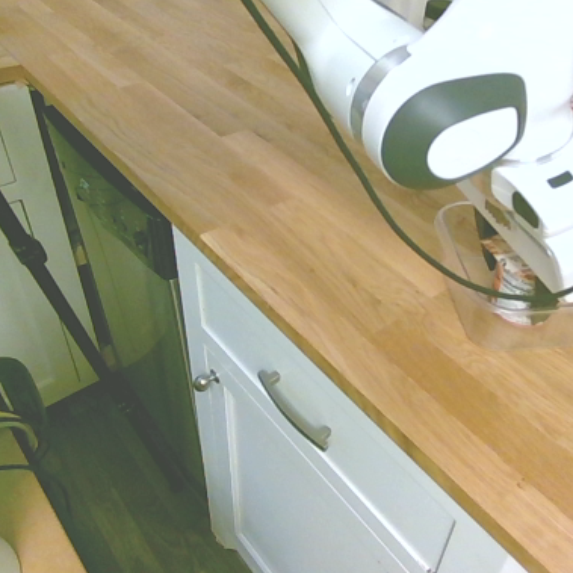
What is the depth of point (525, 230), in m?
0.51
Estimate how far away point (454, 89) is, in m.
0.37
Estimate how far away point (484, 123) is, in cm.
38.3
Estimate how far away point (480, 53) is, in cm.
37.9
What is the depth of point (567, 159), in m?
0.46
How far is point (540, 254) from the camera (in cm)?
50.1
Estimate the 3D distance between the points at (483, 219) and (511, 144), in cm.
21.3
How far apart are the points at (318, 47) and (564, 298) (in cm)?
28.2
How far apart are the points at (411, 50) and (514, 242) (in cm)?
22.3
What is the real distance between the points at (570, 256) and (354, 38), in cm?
23.3
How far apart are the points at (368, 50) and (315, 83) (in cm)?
6.2
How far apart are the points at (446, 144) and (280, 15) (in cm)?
15.1
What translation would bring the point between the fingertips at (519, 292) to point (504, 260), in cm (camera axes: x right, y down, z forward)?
-1.2, -3.3, 2.0
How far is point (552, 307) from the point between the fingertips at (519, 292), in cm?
6.0
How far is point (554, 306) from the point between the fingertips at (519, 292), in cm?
6.1
